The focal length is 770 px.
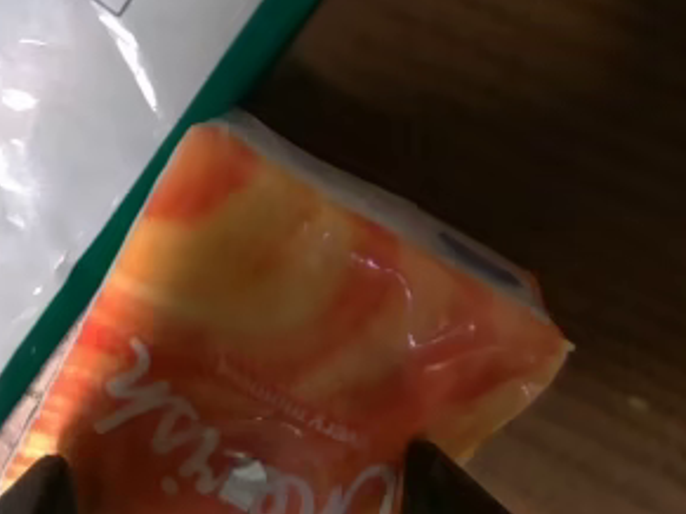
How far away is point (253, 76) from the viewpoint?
102 mm

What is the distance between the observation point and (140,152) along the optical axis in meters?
0.10

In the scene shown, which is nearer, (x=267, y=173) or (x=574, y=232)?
(x=267, y=173)

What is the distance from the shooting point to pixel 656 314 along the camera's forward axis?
0.380ft

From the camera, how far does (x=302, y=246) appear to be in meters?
0.09

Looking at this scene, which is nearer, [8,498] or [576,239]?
[8,498]

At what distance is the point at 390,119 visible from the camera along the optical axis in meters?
0.11

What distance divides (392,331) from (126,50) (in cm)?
4.8

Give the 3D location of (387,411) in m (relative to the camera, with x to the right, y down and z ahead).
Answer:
(0.005, 0.018, 0.091)

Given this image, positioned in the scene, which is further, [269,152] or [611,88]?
[611,88]

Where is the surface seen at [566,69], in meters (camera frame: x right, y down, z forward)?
(0.029, -0.025, 0.107)

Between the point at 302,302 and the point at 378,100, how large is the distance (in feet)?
0.11

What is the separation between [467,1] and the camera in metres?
0.10

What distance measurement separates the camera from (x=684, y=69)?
0.11 metres

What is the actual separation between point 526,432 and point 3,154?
0.281ft

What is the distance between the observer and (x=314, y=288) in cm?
8.8

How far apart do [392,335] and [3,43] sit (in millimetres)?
61

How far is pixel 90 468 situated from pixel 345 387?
1.28 inches

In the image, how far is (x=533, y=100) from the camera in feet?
0.35

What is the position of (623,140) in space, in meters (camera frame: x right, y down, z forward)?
(0.037, -0.016, 0.110)

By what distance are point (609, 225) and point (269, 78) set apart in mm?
51
